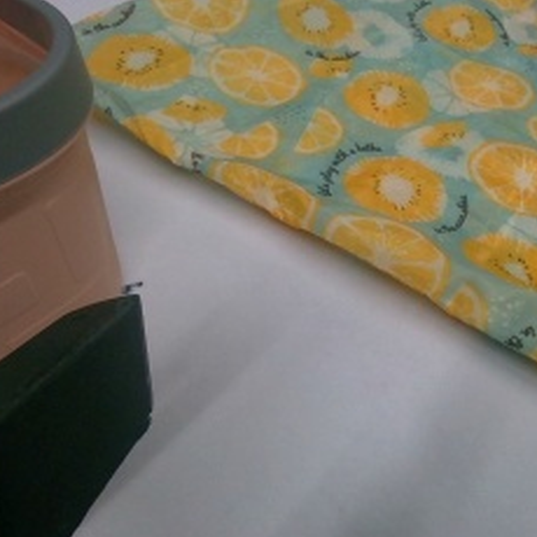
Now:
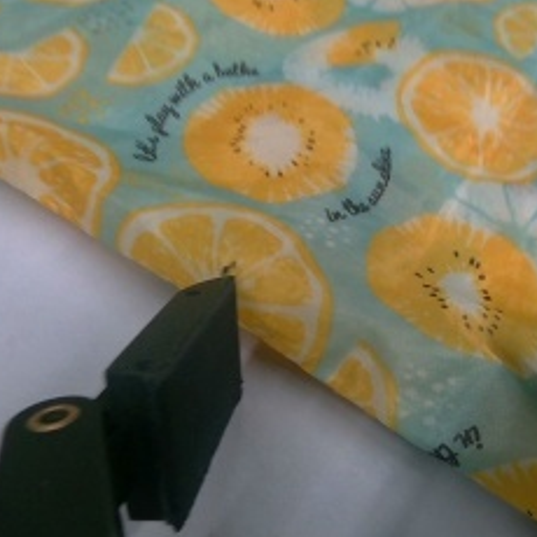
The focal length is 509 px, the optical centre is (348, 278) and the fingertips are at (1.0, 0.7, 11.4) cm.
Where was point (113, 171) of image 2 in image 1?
[316, 197]
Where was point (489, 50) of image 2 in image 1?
[523, 140]
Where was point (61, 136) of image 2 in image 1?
[280, 179]
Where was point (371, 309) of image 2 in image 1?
[470, 267]
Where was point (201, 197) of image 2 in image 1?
[365, 214]
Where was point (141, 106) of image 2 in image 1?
[316, 166]
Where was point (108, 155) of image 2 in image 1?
[305, 190]
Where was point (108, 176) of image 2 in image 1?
[315, 199]
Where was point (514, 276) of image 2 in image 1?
out of view
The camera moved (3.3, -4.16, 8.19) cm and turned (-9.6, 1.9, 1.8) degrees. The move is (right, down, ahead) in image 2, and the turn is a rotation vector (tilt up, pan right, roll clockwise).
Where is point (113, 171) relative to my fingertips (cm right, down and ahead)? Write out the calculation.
Same point in image 1: (316, 197)
Lens distortion: small
With the camera's turn undone = (316, 197) rotated by (9.6, -1.9, -1.8) degrees = (293, 107)
Shift in x = 293 - 113 = 180 px
Pixels from centre = 293 - 348 = -55 px
Depth = (focal length × move right - pixels from centre × move ahead) / shift = (509 × 3.3 - (-55) × 8.19) / 180 = (1679.7 - (-450.45)) / 180 = 2130.15 / 180 = 11.8 cm
Right of the camera = (x - centre x) × depth / focal length = (113 - 348) × 11.8 / 509 = -5.4 cm
Down from the camera = (y - centre y) × depth / focal length = (171 - 278) × 11.8 / 509 = -2.5 cm
Offset = (right, down, depth) - fingertips = (-5.4, -2.5, 11.8) - (1.0, 0.7, 11.4) = (-6.4, -3.2, 0.4) cm
Between the fingers? no
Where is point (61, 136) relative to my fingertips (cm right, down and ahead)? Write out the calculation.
Same point in image 1: (280, 179)
Lens distortion: small
With the camera's turn undone = (280, 179) rotated by (9.6, -1.9, -1.8) degrees = (254, 88)
Shift in x = 254 - 61 = 193 px
Pixels from centre = 254 - 348 = -94 px
Depth = (focal length × move right - pixels from centre × move ahead) / shift = (509 × 3.3 - (-94) × 8.19) / 193 = (1679.7 - (-769.86)) / 193 = 2449.56 / 193 = 12.7 cm
Right of the camera = (x - centre x) × depth / focal length = (61 - 348) × 12.7 / 509 = -7.2 cm
Down from the camera = (y - centre y) × depth / focal length = (136 - 278) × 12.7 / 509 = -3.5 cm
Offset = (right, down, depth) - fingertips = (-7.2, -3.5, 12.7) - (1.0, 0.7, 11.4) = (-8.2, -4.2, 1.3) cm
Between the fingers? no
